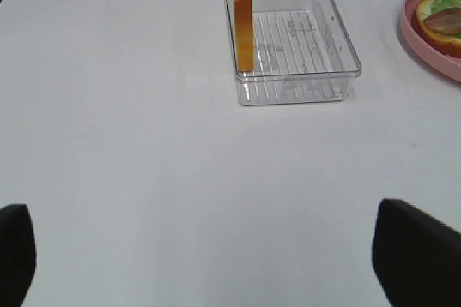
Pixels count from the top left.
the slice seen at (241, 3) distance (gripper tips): 360 mm.
